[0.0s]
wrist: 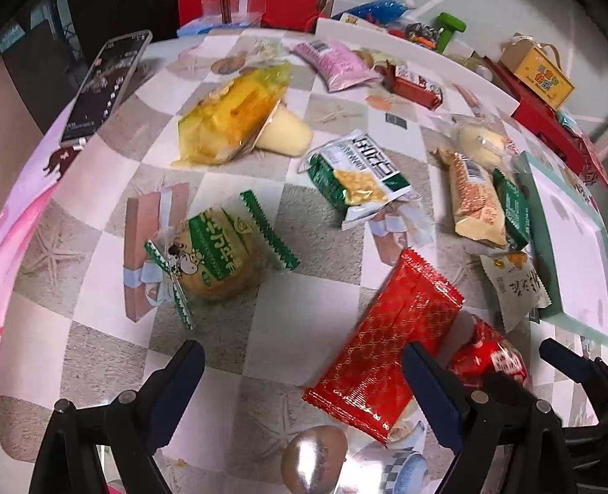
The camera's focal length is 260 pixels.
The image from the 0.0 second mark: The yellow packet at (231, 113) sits 0.152 m from the camera.
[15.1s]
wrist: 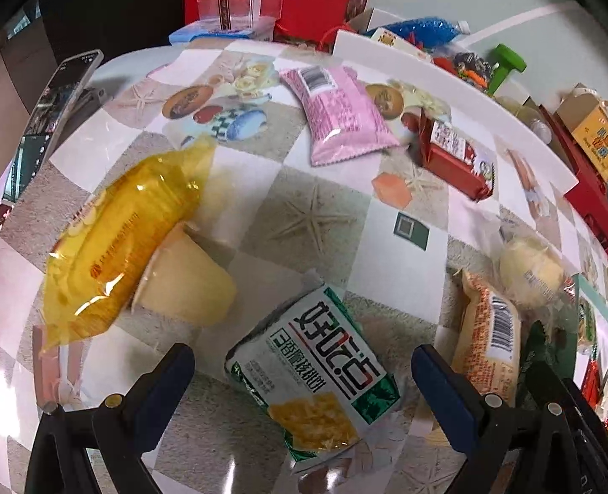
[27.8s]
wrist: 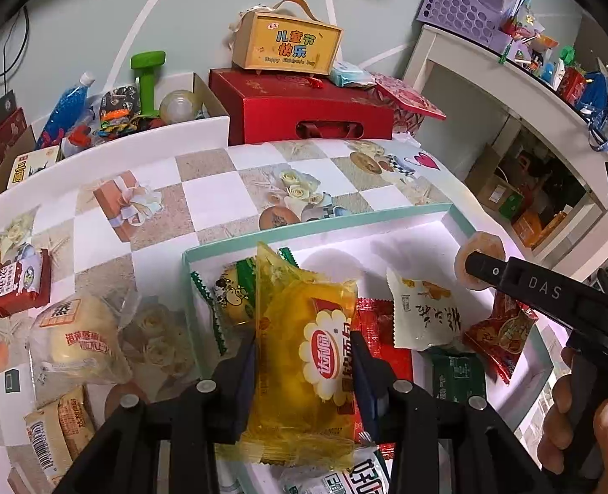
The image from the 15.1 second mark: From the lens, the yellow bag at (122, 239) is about 0.085 m away.
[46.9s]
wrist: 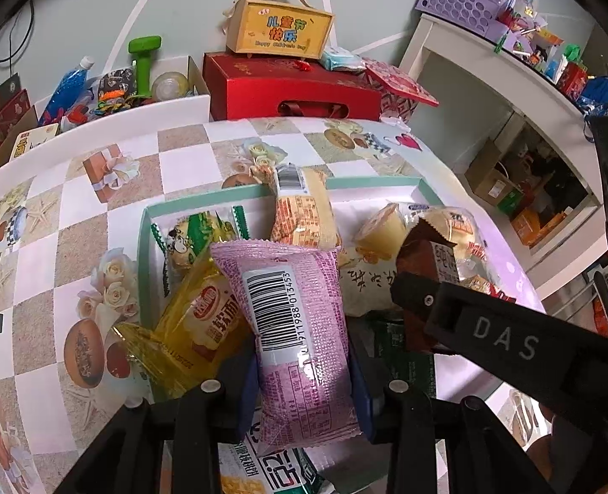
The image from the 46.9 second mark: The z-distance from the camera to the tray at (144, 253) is 0.163 m.
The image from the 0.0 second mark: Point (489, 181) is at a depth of 0.180 m.
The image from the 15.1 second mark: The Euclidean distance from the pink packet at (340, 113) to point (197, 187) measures 0.099 m.
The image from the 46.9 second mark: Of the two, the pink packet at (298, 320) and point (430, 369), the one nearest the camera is the pink packet at (298, 320).
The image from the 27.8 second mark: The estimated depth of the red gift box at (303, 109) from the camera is 0.384 m.
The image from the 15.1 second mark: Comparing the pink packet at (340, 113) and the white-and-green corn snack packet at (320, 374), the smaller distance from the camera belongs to the white-and-green corn snack packet.
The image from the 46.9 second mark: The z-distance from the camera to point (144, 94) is 0.397 m.
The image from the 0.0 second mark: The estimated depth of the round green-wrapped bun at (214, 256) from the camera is 0.134 m.
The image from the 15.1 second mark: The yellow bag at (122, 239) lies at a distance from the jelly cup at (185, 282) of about 0.032 m.
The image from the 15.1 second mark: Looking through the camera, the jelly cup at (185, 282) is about 0.095 m away.
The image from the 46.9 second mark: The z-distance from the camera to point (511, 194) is 1.241 m.
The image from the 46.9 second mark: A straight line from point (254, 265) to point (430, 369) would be 0.135 m long.
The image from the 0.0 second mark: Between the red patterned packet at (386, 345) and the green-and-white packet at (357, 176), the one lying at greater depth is the green-and-white packet.
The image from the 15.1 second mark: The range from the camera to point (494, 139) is 0.217 m.
